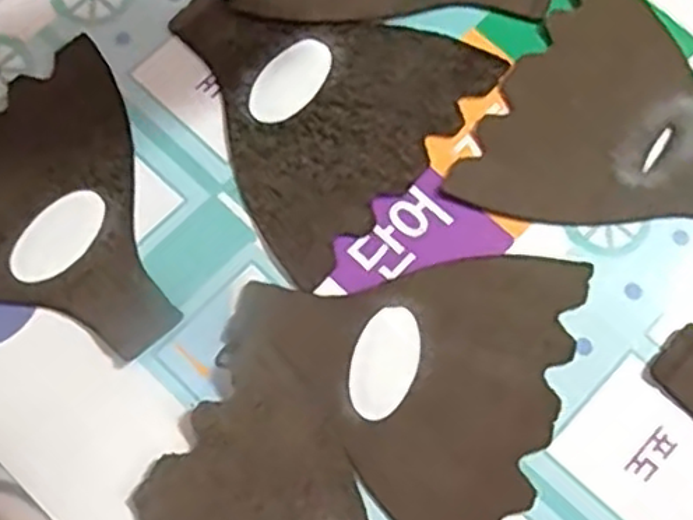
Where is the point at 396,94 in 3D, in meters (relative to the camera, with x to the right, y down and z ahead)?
(0.023, -0.080, 0.390)

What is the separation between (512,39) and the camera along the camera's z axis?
1.333 ft

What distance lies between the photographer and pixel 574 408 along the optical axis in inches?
13.51

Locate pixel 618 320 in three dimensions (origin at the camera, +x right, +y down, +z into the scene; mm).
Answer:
(120, 27, 360)

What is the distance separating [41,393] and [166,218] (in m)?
0.10

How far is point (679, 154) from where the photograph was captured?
0.39 m

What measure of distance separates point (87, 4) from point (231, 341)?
193 millimetres

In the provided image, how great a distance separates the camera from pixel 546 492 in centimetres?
32.9

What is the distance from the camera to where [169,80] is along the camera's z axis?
1.263ft

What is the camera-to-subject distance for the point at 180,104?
379mm

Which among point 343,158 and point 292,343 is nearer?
point 292,343

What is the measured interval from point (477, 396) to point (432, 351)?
0.03 m

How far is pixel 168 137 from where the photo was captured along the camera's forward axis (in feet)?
1.22

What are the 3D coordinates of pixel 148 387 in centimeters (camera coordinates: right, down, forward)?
(-8.6, 5.5, 33.3)

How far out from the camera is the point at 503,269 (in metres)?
0.36

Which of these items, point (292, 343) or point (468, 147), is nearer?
point (292, 343)

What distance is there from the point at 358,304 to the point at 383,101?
10.4 centimetres

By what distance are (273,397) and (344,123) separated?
5.42 inches

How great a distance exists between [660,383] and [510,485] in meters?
0.08

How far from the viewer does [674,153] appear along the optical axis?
0.39 meters

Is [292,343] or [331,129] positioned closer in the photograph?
[292,343]
